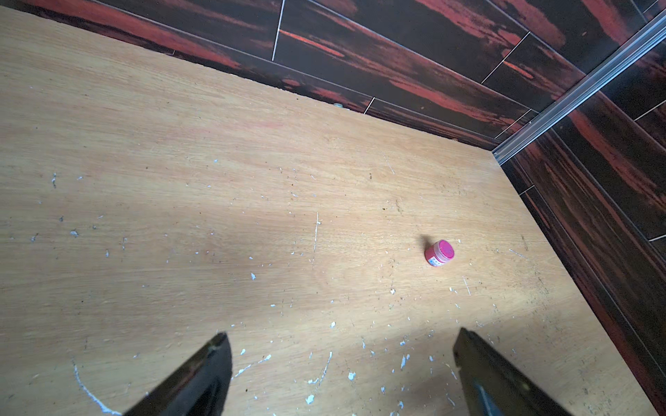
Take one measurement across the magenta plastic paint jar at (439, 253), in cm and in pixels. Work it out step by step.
Real size ≈ 4.3 cm
Edge pixels: (427, 261), (451, 246)
Apparent size = √((451 − 427)² + (261 − 246)²) = 28 px
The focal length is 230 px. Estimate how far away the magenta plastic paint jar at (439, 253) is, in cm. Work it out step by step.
Distance from the camera = focal length × real size ÷ apparent size = 230 × 4.3 ÷ 28 = 35.3 cm
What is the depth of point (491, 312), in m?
0.392
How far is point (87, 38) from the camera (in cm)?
32.2
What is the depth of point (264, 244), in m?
0.285
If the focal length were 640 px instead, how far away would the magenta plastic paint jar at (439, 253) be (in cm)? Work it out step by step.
Distance from the camera = focal length × real size ÷ apparent size = 640 × 4.3 ÷ 28 = 98.3 cm
